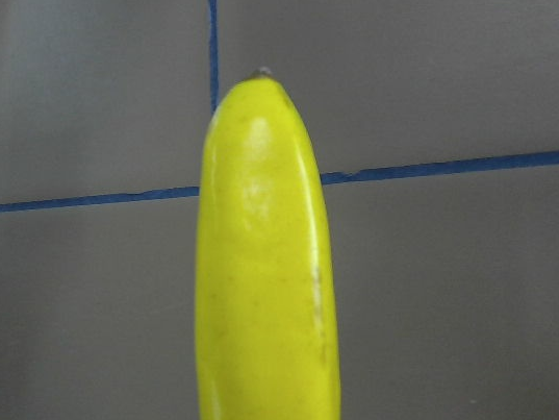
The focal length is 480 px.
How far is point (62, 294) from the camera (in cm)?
55.1
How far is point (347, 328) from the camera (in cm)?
40.7
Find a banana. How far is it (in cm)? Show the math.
Position in the image: (264, 303)
Edge pixels: (196, 271), (330, 264)
Size in the image = sqrt((330 - 196)^2 + (271 - 264)^2) = 134 px
True size: about 3.6 cm
Distance = focal length * true size / size in the image = 480 * 3.6 / 134 = 12.9 cm
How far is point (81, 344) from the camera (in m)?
0.531
